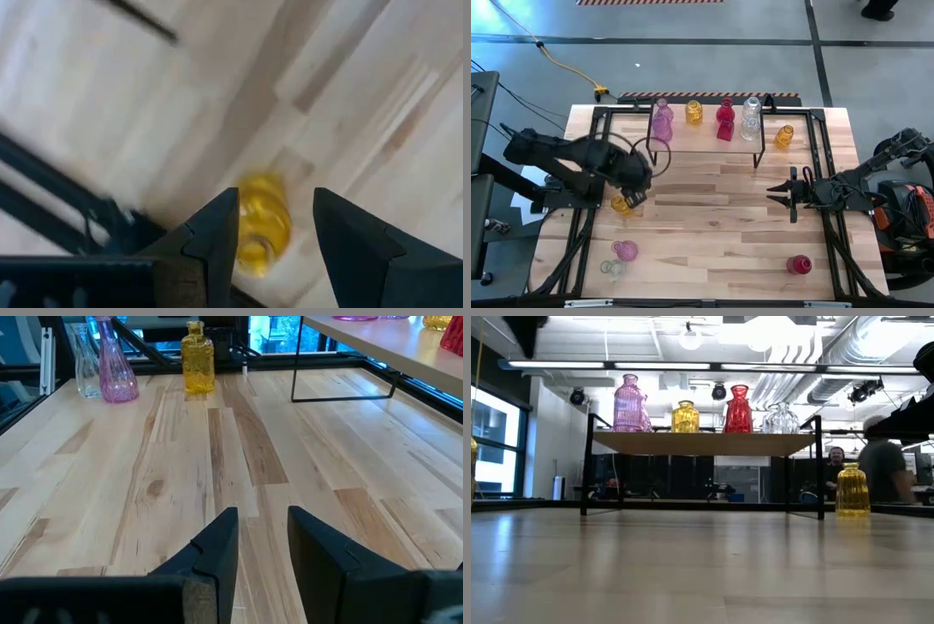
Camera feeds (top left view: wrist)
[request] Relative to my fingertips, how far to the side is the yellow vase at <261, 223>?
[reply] left 0.4 centimeters
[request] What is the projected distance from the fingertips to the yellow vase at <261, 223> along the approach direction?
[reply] 13.0 centimeters
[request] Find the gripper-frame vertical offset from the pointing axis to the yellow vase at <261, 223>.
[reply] down 9.8 centimeters
